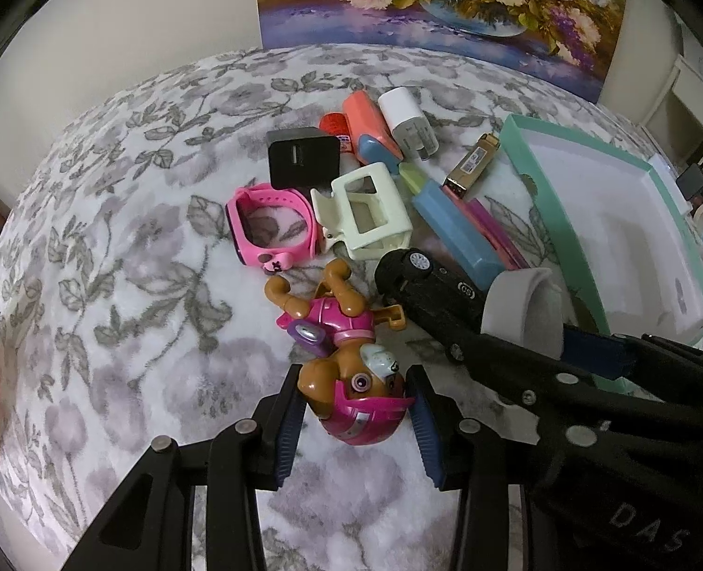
Prompt: So how far away from us is the point at (x=204, y=467) in this picture?
Response: 2.5 inches

Prompt: Quick one: depth of the point at (x=467, y=221)?
Response: 5.4 inches

Prompt: What's the camera-distance offset of the point at (x=503, y=170) beyond the point at (x=196, y=341)?
Response: 2.2 inches

Prompt: In terms of distance to the camera, which is greater: the point at (x=367, y=127) or the point at (x=252, y=436)?
Response: the point at (x=367, y=127)

Prompt: Determine whether the point at (x=302, y=295) is positioned at a distance of less than 4 inches from the camera.
Response: no

Prompt: Q: distance between the point at (x=204, y=467) and the point at (x=367, y=127)?
Response: 7.7 inches

Prompt: How far apart are the point at (x=252, y=436) and the point at (x=503, y=170) in real space, point to point?
Response: 9.7 inches

